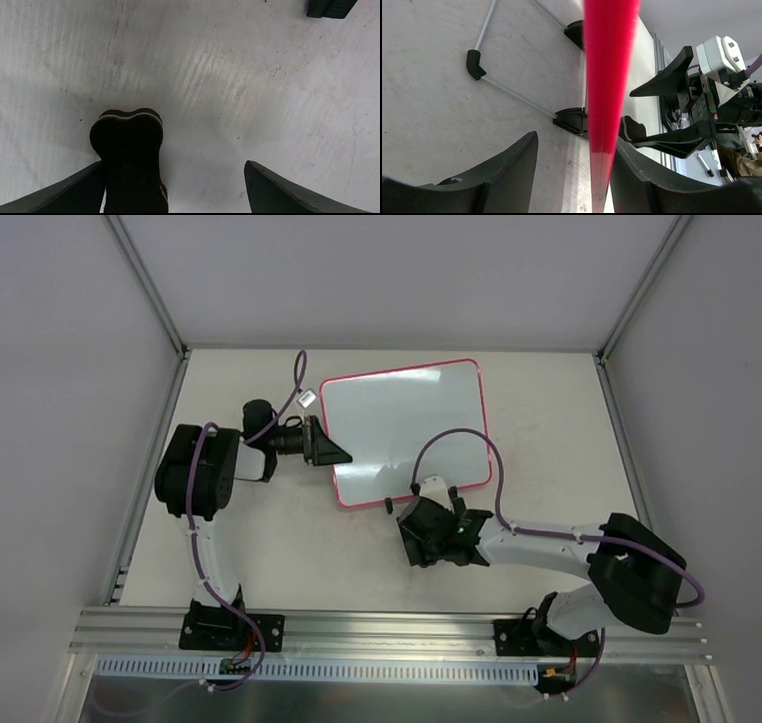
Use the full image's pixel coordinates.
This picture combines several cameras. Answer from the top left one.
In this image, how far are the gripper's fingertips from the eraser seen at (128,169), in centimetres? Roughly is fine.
I estimate 3 centimetres.
